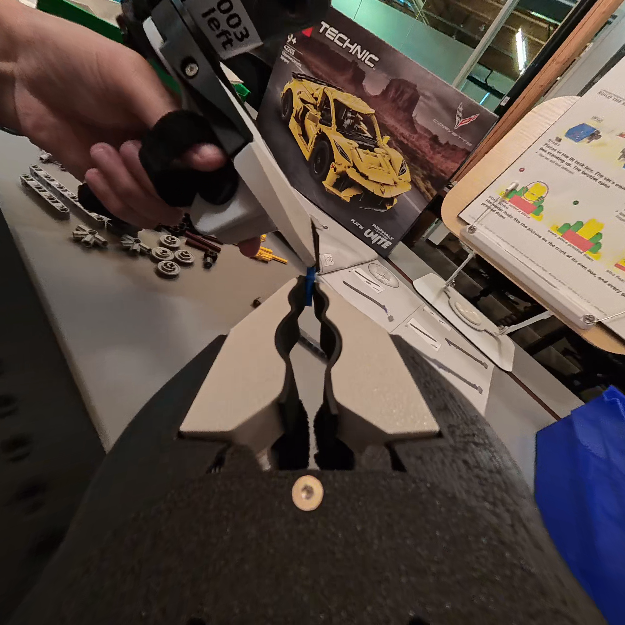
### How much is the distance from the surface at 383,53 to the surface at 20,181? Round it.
roughly 0.50 m

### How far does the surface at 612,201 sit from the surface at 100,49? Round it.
It's about 0.56 m.

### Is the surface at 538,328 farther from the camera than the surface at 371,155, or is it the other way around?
The surface at 538,328.

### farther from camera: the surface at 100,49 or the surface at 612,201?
Looks like the surface at 612,201.

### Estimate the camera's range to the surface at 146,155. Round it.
Close to 0.13 m.

